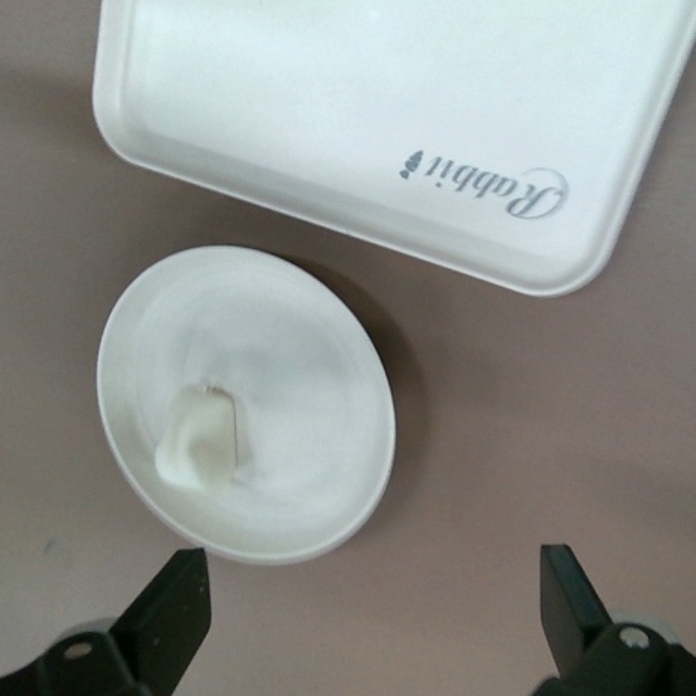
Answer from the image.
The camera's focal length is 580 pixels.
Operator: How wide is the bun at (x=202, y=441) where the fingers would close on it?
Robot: 5 centimeters
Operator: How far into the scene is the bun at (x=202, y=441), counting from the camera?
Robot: 35 centimeters
